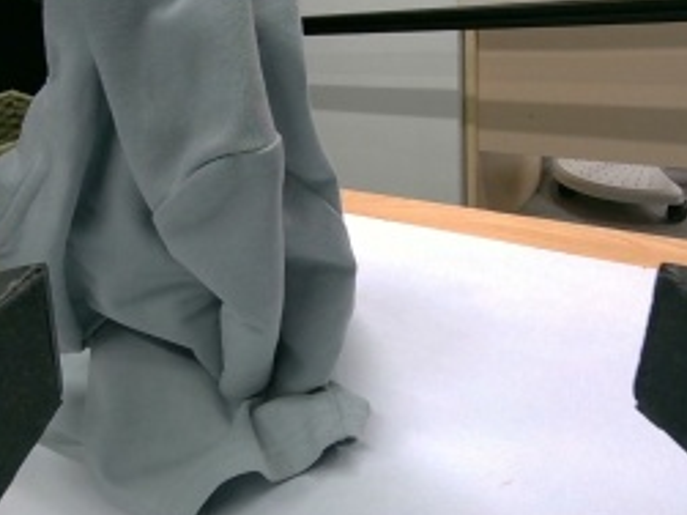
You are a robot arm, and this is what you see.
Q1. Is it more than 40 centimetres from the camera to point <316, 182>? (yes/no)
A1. no

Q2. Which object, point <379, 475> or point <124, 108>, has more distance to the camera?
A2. point <379, 475>

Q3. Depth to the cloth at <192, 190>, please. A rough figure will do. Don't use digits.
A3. twenty-two centimetres

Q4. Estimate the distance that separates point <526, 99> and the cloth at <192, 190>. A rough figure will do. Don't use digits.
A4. one hundred thirty-five centimetres

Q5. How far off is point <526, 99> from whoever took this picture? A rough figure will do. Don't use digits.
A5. one hundred forty-three centimetres

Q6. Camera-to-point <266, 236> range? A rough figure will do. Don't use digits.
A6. twenty-three centimetres

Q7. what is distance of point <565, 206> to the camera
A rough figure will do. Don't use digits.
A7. one hundred eighty-nine centimetres

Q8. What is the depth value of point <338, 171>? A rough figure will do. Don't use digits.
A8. one hundred seventy-six centimetres

